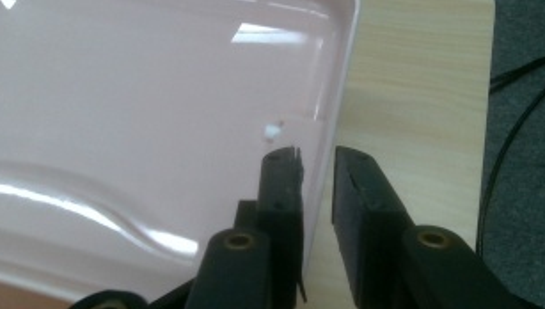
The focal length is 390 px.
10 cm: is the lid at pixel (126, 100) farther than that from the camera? Yep
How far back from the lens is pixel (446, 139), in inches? 9.9 in
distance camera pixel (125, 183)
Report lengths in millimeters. 176 mm
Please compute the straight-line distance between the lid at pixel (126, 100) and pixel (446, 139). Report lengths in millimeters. 197 mm
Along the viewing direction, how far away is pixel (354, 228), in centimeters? 8.1 cm
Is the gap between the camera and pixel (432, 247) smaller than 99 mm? Yep
